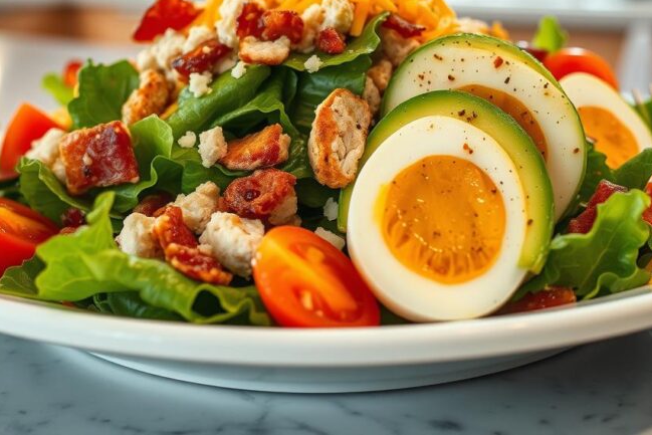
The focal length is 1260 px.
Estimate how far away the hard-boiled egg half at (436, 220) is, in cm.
32.2
